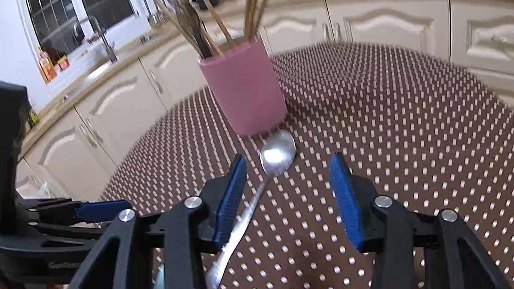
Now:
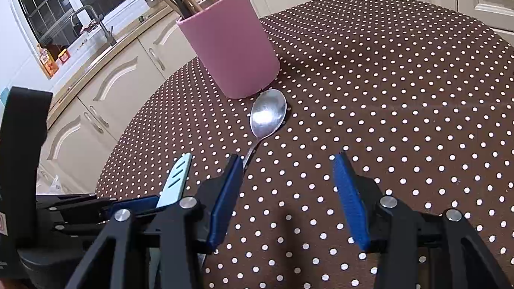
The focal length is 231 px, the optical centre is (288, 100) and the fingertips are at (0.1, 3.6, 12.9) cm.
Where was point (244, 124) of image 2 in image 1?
[255, 161]
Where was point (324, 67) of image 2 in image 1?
[328, 115]
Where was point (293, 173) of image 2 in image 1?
[302, 207]
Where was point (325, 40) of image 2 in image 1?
[329, 88]
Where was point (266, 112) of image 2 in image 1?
[276, 152]
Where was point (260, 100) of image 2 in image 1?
[271, 141]
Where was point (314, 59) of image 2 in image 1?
[319, 106]
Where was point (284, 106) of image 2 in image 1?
[293, 147]
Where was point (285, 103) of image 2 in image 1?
[294, 144]
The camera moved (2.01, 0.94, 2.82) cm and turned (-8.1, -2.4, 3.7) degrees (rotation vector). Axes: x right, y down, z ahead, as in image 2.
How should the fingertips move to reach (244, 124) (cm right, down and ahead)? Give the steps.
Same point in image 1: (255, 161)
Lens distortion: small
With the camera's turn undone = (255, 161) rotated by (8.1, 2.4, -3.7) degrees = (268, 129)
Shift in x = 268 − 244 = 24 px
Pixels from centre = 268 − 288 = -20 px
Depth = (focal length × move right − pixels from centre × move ahead) ÷ shift = (231 × 2.01 − (-20) × 2.82) ÷ 24 = (464.31 − (-56.4)) ÷ 24 = 520.71 ÷ 24 = 21.7 cm
Right of the camera = (x − centre x) × depth ÷ focal length = (244 − 288) × 21.7 ÷ 231 = -4.1 cm
Down from the camera = (y − centre y) × depth ÷ focal length = (124 − 100) × 21.7 ÷ 231 = 2.3 cm
From the fingertips = (right, down, depth) − fingertips = (-4.1, 2.3, 21.7) − (0.1, 3.6, 12.9) = (-4.2, -1.3, 8.8) cm
Between the fingers? no
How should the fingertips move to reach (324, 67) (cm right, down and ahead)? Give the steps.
Same point in image 1: (328, 115)
Lens distortion: small
With the camera's turn undone = (328, 115) rotated by (8.1, 2.4, -3.7) degrees = (338, 79)
Shift in x = 338 − 324 = 14 px
Pixels from centre = 338 − 288 = 50 px
Depth = (focal length × move right − pixels from centre × move ahead) ÷ shift = (231 × 2.01 − 50 × 2.82) ÷ 14 = (464.31 − 141) ÷ 14 = 323.31 ÷ 14 = 23.1 cm
Right of the camera = (x − centre x) × depth ÷ focal length = (324 − 288) × 23.1 ÷ 231 = 3.6 cm
Down from the camera = (y − centre y) × depth ÷ focal length = (67 − 100) × 23.1 ÷ 231 = -3.3 cm
From the fingertips = (right, down, depth) − fingertips = (3.6, -3.3, 23.1) − (0.1, 3.6, 12.9) = (3.5, -6.9, 10.2) cm
Between the fingers? no
